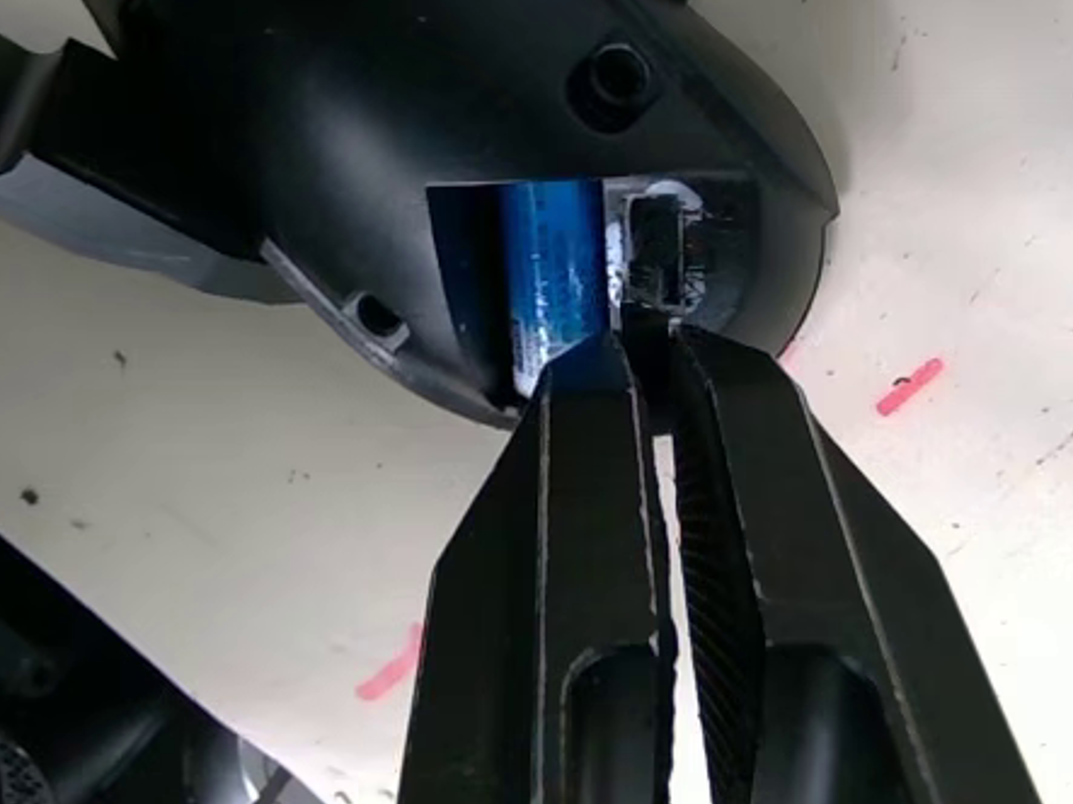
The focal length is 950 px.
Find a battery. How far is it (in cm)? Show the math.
Position in the image: (555, 233)
Edges: (509, 290), (603, 285)
Size in the image = √((603 - 509)² + (290 - 285)²) = 94 px
Actual size ≈ 1.2 cm
Depth = focal length · actual size / size in the image = 950 · 1.2 / 94 = 12.1 cm
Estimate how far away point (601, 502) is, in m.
0.069
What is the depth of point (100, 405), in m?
0.161
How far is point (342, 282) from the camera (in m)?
0.116
